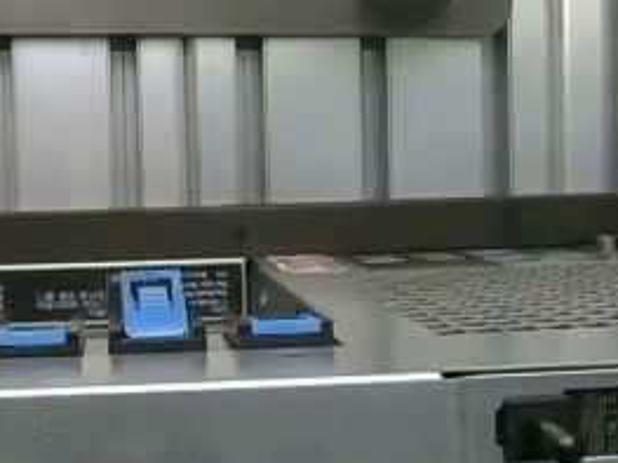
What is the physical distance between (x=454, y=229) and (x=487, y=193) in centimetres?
2.7

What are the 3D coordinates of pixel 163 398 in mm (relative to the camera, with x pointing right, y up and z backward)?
(-20, -23, -126)

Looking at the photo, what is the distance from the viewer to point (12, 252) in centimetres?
26.7

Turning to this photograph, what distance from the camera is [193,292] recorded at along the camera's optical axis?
0.911 feet

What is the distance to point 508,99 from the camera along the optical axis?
12.31 inches

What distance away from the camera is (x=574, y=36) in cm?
31.5

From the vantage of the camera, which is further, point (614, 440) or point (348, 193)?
point (348, 193)

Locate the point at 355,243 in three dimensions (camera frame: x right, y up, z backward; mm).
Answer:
(13, -3, -288)

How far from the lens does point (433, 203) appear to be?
0.292 metres

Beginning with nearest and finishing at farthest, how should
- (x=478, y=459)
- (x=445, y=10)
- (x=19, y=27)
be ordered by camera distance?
(x=478, y=459) < (x=19, y=27) < (x=445, y=10)

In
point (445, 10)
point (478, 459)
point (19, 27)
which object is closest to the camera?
point (478, 459)

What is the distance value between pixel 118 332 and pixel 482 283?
0.099m

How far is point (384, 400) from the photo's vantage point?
5.21 inches

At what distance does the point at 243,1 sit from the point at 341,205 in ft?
0.233

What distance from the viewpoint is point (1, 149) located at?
0.282 metres

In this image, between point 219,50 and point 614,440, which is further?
point 219,50

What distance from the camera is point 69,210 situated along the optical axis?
0.286m

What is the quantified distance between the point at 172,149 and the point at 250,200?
30 millimetres

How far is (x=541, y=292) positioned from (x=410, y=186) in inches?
4.14

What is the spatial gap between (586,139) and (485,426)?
0.201 metres

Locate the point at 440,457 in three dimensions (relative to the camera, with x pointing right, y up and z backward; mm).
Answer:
(18, -31, -135)

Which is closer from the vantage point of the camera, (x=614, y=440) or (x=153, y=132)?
(x=614, y=440)

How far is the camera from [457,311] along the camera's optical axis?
18.4cm
